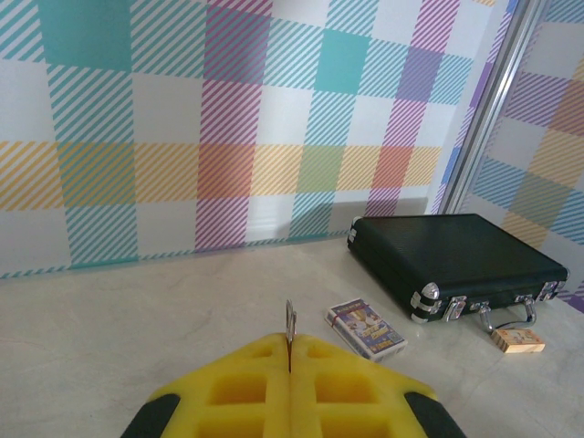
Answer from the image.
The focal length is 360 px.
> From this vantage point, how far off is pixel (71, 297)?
0.432m
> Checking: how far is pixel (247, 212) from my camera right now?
0.602m
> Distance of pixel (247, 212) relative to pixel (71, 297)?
0.281m
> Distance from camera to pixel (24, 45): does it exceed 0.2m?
yes
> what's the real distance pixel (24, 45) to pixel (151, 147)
0.166m
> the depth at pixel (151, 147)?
0.480m
